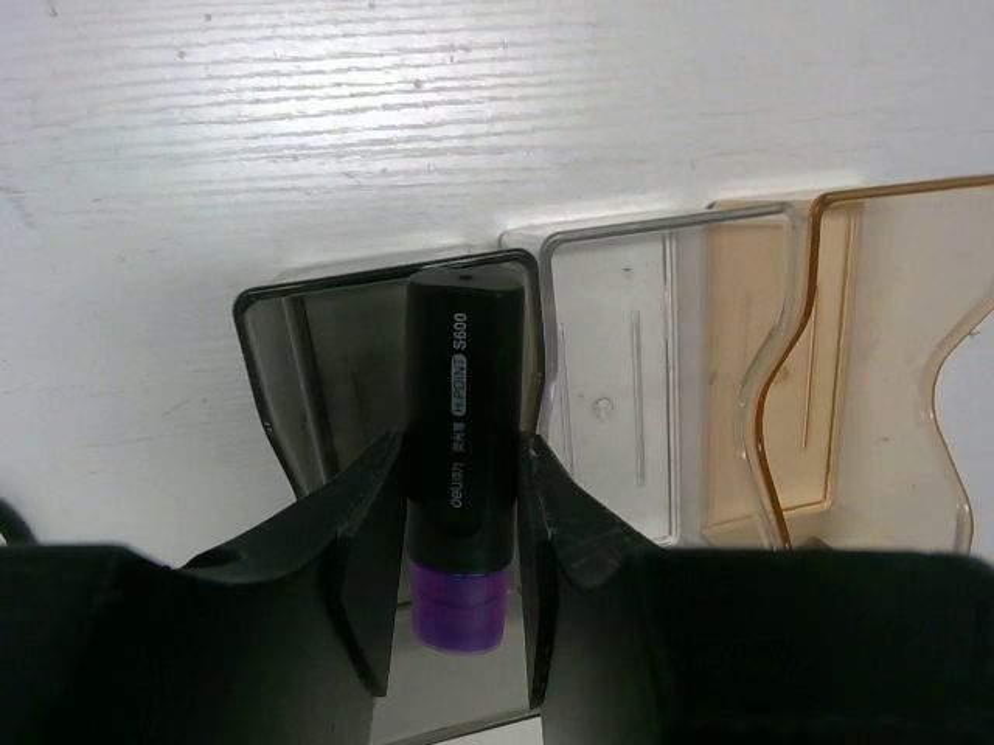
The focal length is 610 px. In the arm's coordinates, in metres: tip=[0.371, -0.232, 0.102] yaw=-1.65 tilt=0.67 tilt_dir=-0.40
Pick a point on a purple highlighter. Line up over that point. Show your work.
Purple highlighter: at (463, 311)
Where the gripper would land: (463, 446)
Offset right in the picture ≈ -0.002 m
Offset up in the picture ≈ 0.035 m
Picture right, in the arm's axes = (cos(yaw), sin(yaw)) = (cos(-1.65), sin(-1.65)) = (-0.079, -0.997)
Picture up, in the arm's axes = (-sin(yaw), cos(yaw)) = (0.997, -0.079)
Move = offset right · picture right + offset up · picture up = -0.002 · (-0.079, -0.997) + 0.035 · (0.997, -0.079) = (0.035, -0.001) m
Goal = tip + move = (0.371, -0.232) + (0.035, -0.001) = (0.406, -0.233) m
Length of the move = √(0.035² + (-0.001)²) = 0.035 m
Lined up before the move (within 0.02 m)? 0.035 ≥ 0.02, so no
